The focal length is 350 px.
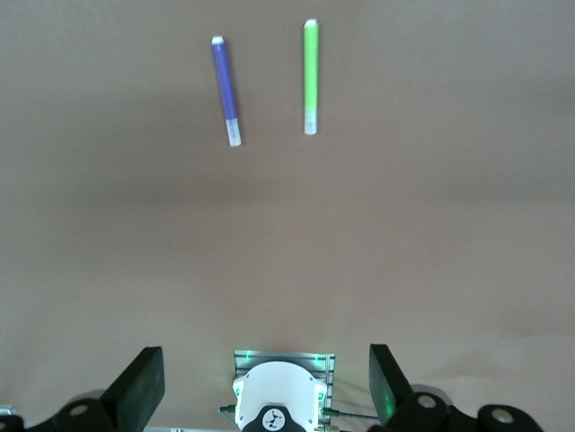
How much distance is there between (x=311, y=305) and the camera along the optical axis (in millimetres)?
606

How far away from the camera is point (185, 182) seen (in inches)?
20.02

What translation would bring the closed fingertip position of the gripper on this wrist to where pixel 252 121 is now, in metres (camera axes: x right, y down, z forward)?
(-0.040, -0.193, 0.300)

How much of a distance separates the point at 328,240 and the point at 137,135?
31.6cm

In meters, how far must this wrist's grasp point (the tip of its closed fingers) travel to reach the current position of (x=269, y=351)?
0.537

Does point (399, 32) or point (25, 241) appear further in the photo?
point (25, 241)

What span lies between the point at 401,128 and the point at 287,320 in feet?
1.239

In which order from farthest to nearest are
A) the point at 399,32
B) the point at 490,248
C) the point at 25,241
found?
the point at 25,241, the point at 490,248, the point at 399,32

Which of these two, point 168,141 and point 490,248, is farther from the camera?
point 490,248

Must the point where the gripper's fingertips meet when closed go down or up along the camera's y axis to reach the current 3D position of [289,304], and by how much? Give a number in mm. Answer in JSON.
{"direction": "down", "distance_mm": 85}

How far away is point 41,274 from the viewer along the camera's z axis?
60.4 centimetres

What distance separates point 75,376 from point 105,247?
0.363 metres

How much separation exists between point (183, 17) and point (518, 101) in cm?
42.5

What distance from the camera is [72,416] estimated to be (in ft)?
0.328

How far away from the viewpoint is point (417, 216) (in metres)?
0.517

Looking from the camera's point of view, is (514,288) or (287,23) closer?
(287,23)

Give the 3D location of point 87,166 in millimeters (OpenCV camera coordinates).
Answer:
(-296, -78, 504)

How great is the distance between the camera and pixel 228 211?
0.528 meters

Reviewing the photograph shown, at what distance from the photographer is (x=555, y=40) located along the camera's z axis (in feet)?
1.321

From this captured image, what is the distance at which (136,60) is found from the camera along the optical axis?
0.435 meters

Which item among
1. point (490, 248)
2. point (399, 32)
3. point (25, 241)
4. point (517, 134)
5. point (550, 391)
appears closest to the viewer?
point (399, 32)

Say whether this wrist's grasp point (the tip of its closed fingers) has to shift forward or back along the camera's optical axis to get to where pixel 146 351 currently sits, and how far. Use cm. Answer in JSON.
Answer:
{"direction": "back", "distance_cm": 2.0}

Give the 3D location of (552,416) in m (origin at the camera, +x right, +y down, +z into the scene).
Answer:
(0.541, 0.405, 0.716)

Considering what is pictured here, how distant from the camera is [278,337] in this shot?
2.121ft

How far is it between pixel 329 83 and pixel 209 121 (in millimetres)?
165

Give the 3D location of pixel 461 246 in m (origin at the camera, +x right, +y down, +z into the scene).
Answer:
(0.265, 0.041, 0.537)

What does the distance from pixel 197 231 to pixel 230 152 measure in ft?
0.470
